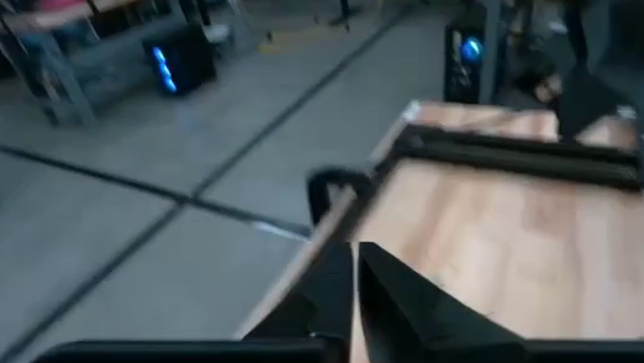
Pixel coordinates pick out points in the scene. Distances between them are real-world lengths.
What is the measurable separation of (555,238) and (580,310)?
0.095 metres

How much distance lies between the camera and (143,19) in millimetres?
3404

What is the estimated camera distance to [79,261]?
6.314 feet

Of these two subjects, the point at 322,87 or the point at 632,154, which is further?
the point at 322,87

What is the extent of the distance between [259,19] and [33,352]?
14.852ft

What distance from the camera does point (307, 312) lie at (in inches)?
2.58

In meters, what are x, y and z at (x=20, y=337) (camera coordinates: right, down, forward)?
(-1.231, 0.637, 1.598)

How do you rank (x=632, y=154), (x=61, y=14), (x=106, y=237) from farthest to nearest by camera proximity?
(x=61, y=14)
(x=106, y=237)
(x=632, y=154)

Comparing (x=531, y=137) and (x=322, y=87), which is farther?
(x=322, y=87)

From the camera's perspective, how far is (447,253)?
45.1cm

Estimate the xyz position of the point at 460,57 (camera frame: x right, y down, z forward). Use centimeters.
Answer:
(80.6, -71.8, 232.9)

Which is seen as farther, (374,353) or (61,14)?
(61,14)

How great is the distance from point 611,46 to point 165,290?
1.750m

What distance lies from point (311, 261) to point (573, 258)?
28.0 centimetres

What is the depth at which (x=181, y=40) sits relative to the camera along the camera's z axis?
3250mm

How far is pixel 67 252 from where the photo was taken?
1995 mm

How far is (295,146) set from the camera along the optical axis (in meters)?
2.461

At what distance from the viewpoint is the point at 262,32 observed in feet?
15.303

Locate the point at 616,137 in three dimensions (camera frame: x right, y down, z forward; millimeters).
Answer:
(420, -62, 566)

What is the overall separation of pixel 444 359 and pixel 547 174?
1.814 ft

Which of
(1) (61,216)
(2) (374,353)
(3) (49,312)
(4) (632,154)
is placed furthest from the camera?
(1) (61,216)

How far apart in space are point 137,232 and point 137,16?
2.193 meters

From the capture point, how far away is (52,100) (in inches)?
123.39
